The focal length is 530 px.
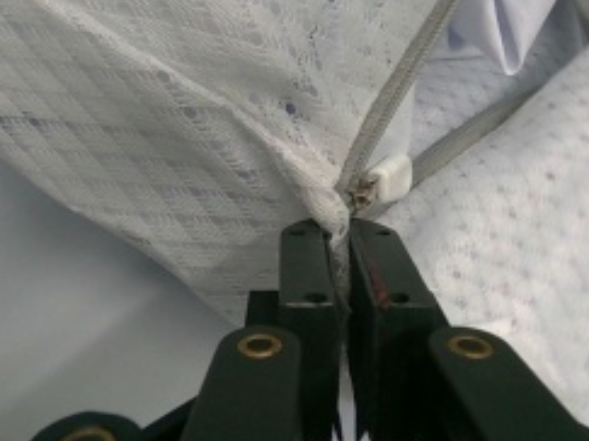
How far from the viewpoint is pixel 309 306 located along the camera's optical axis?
0.070 m

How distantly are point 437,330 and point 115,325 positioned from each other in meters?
0.090

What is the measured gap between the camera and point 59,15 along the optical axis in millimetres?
77

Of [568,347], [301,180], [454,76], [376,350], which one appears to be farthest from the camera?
[454,76]

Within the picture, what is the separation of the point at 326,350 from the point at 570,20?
16.9cm

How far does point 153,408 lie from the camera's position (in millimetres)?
125

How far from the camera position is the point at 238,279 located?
0.325 feet

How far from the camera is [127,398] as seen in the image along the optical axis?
0.125m

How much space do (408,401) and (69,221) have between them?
4.08 inches

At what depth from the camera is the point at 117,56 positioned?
0.080 metres

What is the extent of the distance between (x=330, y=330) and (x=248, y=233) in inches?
1.20

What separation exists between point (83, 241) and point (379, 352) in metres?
0.095

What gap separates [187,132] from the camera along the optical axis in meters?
0.086

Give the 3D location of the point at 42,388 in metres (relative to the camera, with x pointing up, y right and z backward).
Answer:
(-0.040, -0.060, -0.121)

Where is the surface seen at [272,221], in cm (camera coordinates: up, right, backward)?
(0.0, -0.4, -9.4)

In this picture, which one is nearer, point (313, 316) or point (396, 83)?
point (313, 316)

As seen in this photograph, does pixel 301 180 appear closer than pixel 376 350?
No

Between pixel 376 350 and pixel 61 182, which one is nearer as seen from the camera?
pixel 376 350

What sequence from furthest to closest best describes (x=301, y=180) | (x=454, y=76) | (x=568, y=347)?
(x=454, y=76), (x=568, y=347), (x=301, y=180)

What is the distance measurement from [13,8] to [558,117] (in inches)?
4.79

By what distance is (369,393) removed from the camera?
0.241 feet

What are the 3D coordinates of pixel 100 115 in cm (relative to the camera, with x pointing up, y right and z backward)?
(1.7, -3.2, -8.5)

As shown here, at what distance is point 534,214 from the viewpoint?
4.62 inches
